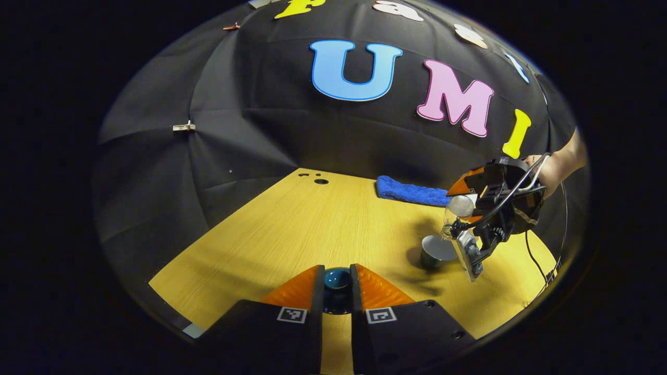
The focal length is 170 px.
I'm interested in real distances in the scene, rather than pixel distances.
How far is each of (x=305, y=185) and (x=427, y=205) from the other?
1.462 ft

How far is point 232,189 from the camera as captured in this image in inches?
24.60

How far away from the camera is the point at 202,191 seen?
1.681 ft

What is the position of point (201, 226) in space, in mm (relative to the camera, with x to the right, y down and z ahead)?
(-541, 172, 504)

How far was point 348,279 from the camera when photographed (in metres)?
0.113

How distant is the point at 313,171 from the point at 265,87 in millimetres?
475

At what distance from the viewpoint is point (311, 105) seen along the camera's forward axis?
21.46 inches

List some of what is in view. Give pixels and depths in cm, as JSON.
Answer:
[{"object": "table", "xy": [292, 234], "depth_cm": 31.3}, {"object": "teacup lid", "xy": [337, 281], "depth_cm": 11.1}]

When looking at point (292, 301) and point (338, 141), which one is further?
point (338, 141)

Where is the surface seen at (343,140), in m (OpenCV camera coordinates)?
(0.039, -0.218, 0.619)

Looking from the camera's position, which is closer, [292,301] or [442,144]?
[292,301]

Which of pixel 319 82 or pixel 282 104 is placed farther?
pixel 282 104

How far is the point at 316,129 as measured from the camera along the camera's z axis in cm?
60.2

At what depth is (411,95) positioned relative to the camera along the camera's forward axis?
1.538 feet

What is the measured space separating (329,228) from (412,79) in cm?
64.2

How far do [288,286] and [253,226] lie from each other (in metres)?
0.262

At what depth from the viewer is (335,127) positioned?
0.590m

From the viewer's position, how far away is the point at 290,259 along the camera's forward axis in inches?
9.84
